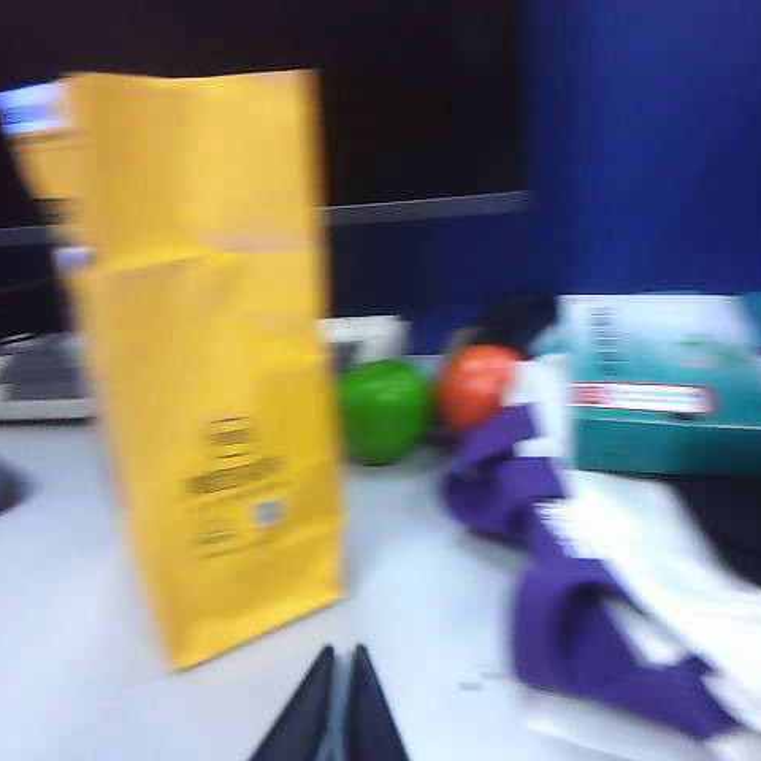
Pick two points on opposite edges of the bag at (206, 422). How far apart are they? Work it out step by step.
Real span ≈ 27.7 cm
Endpoints: (185, 79), (221, 650)
Apparent span = sqrt((221 - 185)^2 + (650 - 79)^2) = 572 px
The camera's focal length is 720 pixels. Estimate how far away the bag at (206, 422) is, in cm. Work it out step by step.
Distance = focal length * real span / apparent span = 720 * 27.7 / 572 = 34.9 cm
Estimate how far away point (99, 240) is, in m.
0.294
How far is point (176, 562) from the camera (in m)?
0.351
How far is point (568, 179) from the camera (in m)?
0.669
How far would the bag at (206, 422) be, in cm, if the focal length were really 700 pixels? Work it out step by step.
Distance = focal length * real span / apparent span = 700 * 27.7 / 572 = 33.9 cm
